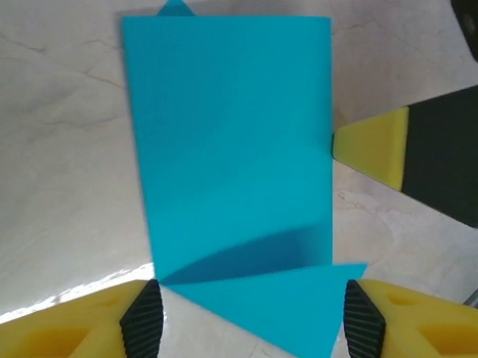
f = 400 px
**Question:** Is the teal paper at pixel <230, 98> left or right of the gripper, and by how much?
**Answer:** My estimate is 0.8 centimetres left.

**Question:** Homework: in the wrist camera image, how far above or below the gripper axis is the teal paper at pixel <230, 98>?
**Answer:** 1.7 centimetres up in the tool frame.

**Question:** How far does the hand need to go straight ahead to be even with the teal paper at pixel <230, 98>?
**Answer:** Still 9.4 centimetres.

